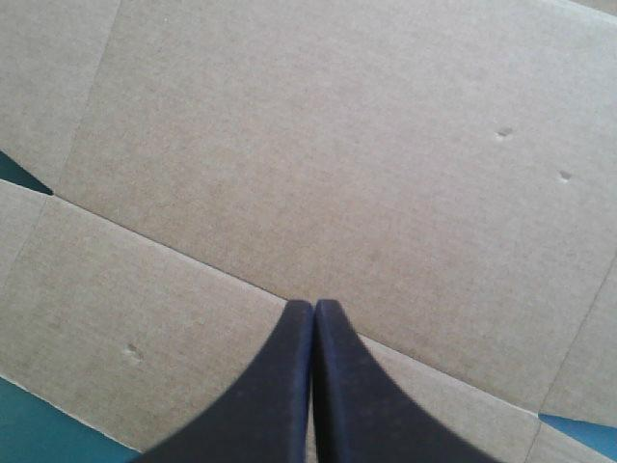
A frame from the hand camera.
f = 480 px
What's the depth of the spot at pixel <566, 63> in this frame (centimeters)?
24.8 cm from the camera.

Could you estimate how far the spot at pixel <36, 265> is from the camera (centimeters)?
Estimated at 26.4 cm.

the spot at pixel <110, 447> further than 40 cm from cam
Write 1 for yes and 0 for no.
0

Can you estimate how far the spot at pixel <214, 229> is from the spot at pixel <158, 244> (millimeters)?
About 32 mm, straight-line.

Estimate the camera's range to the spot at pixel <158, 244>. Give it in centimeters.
Close to 25.9 cm.

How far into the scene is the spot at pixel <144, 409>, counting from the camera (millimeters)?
I'd estimate 248 mm.

